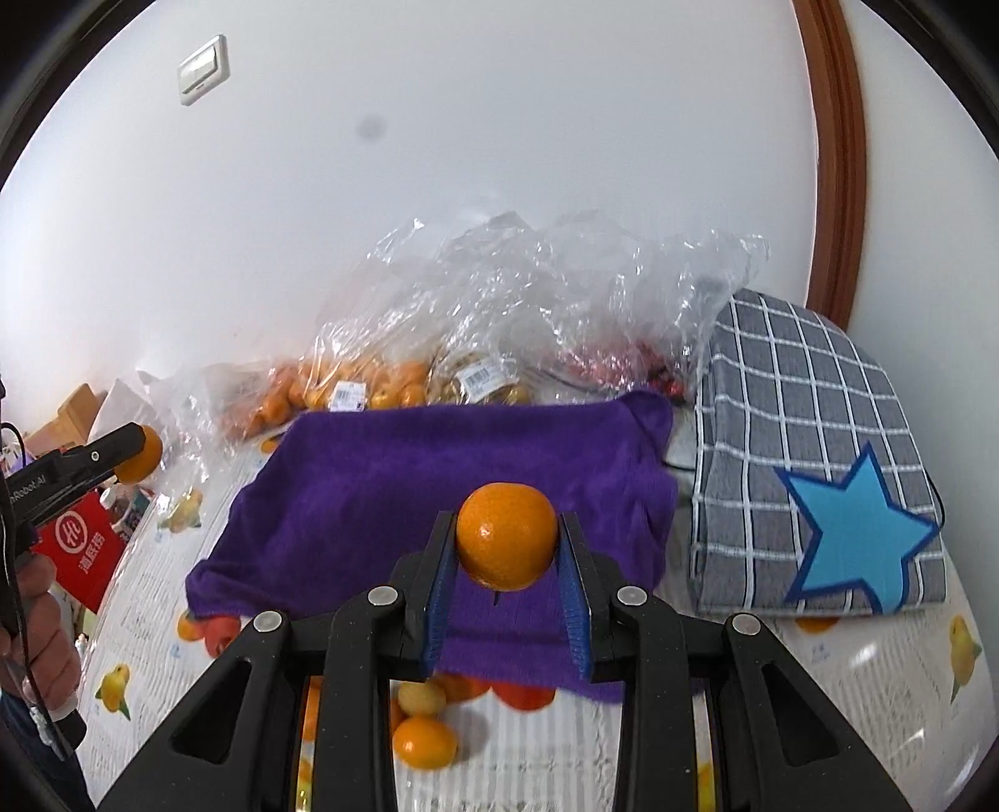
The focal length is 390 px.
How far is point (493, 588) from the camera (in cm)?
10.7
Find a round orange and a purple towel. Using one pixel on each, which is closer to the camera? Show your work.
Round orange: pixel (507, 523), depth ≈ 10.5 cm
Purple towel: pixel (351, 491), depth ≈ 32.5 cm
Comparison: 10.5 < 32.5
Answer: round orange
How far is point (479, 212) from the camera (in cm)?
39.6
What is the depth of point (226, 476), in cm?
37.0
